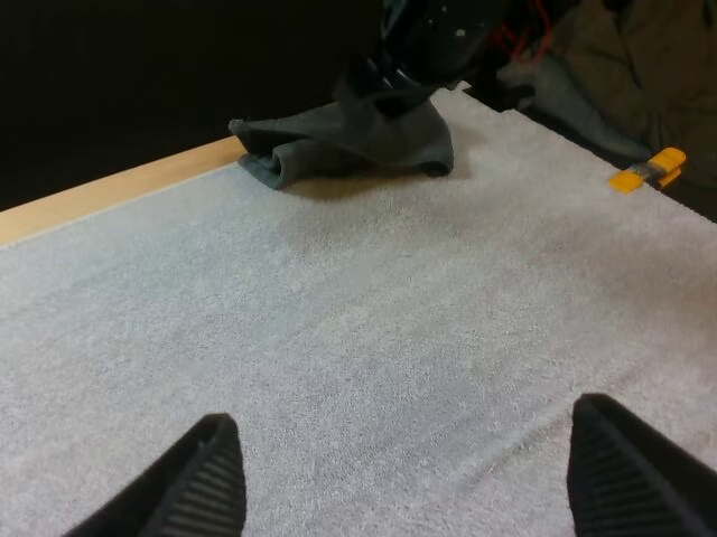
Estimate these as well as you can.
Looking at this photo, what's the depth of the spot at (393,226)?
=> 26.2 in.
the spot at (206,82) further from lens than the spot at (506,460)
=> Yes.
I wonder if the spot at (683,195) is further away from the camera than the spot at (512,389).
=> Yes.
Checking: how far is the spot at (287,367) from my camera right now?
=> 20.8 in.
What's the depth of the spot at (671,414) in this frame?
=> 20.4 in.
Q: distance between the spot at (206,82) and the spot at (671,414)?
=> 23.4 in.
